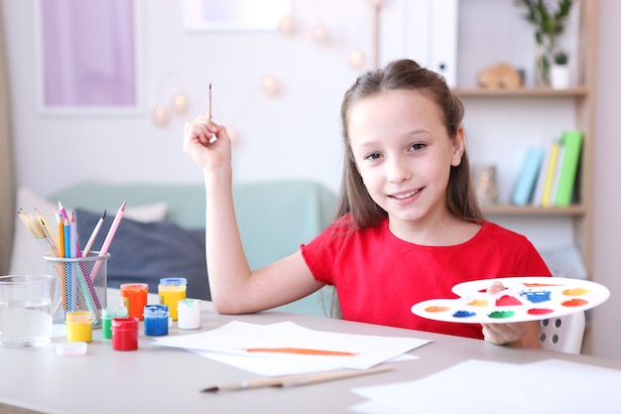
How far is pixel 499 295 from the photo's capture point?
1.11m

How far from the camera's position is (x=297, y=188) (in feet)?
9.72

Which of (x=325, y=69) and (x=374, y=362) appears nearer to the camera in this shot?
(x=374, y=362)

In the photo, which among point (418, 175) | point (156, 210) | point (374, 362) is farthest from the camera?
point (156, 210)

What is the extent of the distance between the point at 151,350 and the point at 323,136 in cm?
216

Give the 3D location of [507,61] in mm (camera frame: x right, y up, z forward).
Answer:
(781, 578, 3186)

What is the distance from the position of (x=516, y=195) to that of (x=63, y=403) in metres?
2.52

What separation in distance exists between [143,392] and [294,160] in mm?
2356

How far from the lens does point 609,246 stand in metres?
3.17

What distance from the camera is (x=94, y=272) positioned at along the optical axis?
1.28m

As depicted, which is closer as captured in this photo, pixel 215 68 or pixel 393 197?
pixel 393 197

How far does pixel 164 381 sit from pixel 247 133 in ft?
7.68

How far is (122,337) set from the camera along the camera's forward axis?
1.10m

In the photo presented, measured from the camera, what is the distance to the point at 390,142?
1.34 metres

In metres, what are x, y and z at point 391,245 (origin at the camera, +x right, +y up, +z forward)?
(0.15, -0.07, 1.48)

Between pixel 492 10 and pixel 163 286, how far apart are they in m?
2.25

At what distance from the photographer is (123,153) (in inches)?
132

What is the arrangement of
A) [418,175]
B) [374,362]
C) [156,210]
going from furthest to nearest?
[156,210]
[418,175]
[374,362]

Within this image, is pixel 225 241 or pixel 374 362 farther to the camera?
pixel 225 241

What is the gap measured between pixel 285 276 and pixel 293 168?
5.84 ft

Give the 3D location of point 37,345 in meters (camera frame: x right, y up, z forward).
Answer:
(-0.39, -0.20, 1.14)

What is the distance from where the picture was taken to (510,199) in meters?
3.24

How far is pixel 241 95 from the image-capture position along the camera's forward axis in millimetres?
3234
